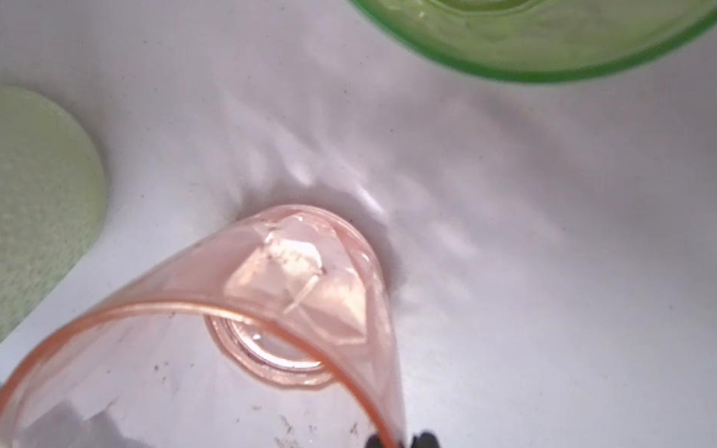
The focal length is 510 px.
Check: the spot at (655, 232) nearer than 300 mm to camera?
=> yes
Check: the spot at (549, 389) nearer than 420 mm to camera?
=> yes
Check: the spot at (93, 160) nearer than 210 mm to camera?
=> yes
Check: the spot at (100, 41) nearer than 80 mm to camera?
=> no
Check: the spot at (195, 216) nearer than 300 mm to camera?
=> yes
